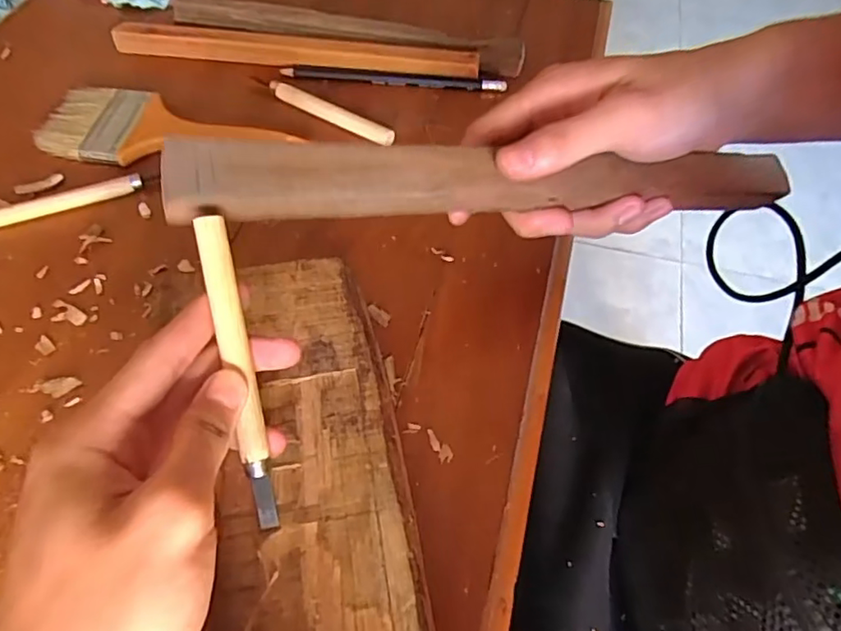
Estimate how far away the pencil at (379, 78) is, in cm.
45.0
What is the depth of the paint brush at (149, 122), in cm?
41.1
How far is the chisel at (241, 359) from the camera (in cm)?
23.7
